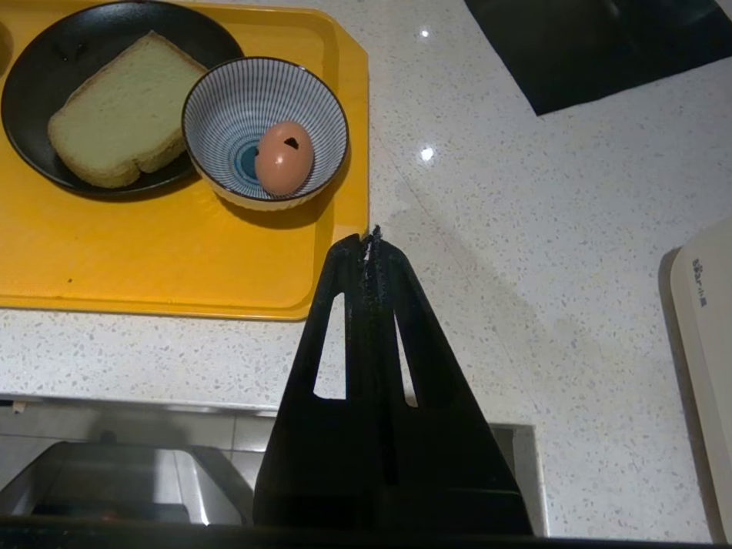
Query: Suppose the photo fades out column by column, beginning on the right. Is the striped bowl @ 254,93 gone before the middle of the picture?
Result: no
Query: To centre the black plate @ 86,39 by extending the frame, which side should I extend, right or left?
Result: left
